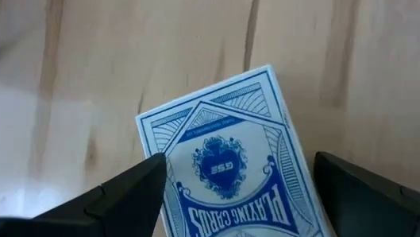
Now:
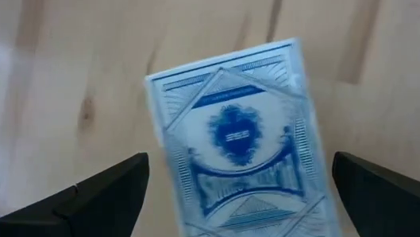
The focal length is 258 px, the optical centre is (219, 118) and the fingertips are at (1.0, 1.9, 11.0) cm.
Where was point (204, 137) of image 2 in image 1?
[190, 170]
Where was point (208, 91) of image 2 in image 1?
[191, 125]
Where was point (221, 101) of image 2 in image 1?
[203, 134]
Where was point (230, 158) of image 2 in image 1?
[217, 191]
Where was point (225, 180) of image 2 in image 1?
[214, 214]
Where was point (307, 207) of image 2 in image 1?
out of view
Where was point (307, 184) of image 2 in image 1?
[298, 217]
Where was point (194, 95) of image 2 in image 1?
[179, 130]
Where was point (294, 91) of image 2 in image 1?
[274, 117]
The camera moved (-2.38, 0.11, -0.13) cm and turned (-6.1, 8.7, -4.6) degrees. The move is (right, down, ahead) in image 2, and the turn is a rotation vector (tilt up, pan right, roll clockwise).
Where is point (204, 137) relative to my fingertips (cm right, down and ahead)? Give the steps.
Same point in image 1: (190, 170)
Lens distortion: small
Without the rotation = (190, 170) rotated by (6.1, -8.7, 4.6) degrees = (147, 139)
Parallax in x = 147 − 204 = -57 px
Pixels from centre = 147 − 219 = -72 px
Depth = (focal length × move right − pixels from centre × move ahead) / parallax = (258 × (-2.38) − (-72) × (-0.13)) / (-57) = (-614.04 − 9.36) / (-57) = -623.4 / (-57) = 10.9 cm
Right of the camera = (x − centre x) × depth / focal length = (204 − 219) × 10.9 / 258 = -0.6 cm
Down from the camera = (y − centre y) × depth / focal length = (137 − 118) × 10.9 / 258 = 0.8 cm
Offset = (right, down, depth) − fingertips = (-0.6, 0.8, 10.9) − (1.0, 1.9, 11.0) = (-1.6, -1.1, -0.1) cm
Between the fingers? maybe
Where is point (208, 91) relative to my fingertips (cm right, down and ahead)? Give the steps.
Same point in image 1: (191, 125)
Lens distortion: small
Without the rotation = (191, 125) rotated by (6.1, -8.7, 4.6) degrees = (151, 93)
Parallax in x = 151 − 208 = -57 px
Pixels from centre = 151 − 219 = -68 px
Depth = (focal length × move right − pixels from centre × move ahead) / parallax = (258 × (-2.38) − (-68) × (-0.13)) / (-57) = (-614.04 − 8.84) / (-57) = -622.88 / (-57) = 10.9 cm
Right of the camera = (x − centre x) × depth / focal length = (208 − 219) × 10.9 / 258 = -0.5 cm
Down from the camera = (y − centre y) × depth / focal length = (91 − 118) × 10.9 / 258 = -1.1 cm
Offset = (right, down, depth) − fingertips = (-0.5, -1.1, 10.9) − (1.0, 1.9, 11.0) = (-1.5, -3.0, -0.1) cm
Between the fingers? no
